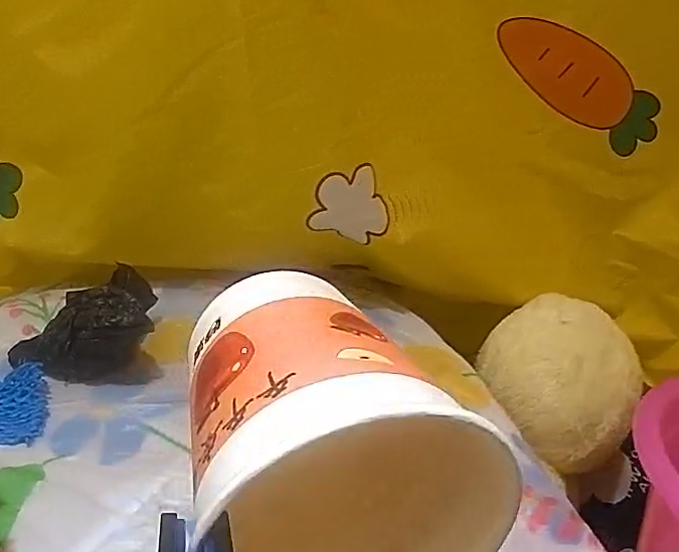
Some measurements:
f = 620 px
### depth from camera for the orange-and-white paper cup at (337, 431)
~10.7 cm

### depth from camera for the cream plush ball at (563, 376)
~44.1 cm

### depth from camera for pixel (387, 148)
~46.5 cm

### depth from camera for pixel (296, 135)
~42.4 cm

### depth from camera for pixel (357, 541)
~13.6 cm

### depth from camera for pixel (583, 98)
~52.4 cm

